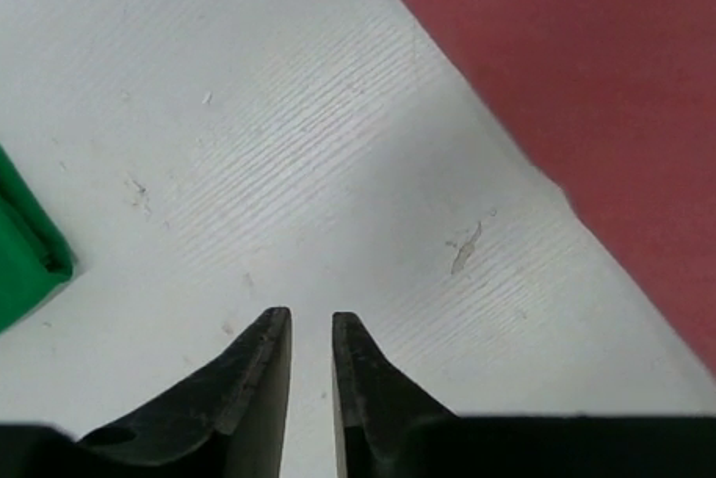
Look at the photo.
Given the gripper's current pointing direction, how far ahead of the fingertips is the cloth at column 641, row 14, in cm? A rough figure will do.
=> about 17 cm
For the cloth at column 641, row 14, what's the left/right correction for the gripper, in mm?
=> right: 143 mm
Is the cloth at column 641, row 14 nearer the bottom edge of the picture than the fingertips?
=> no
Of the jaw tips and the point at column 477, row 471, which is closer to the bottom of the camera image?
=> the point at column 477, row 471
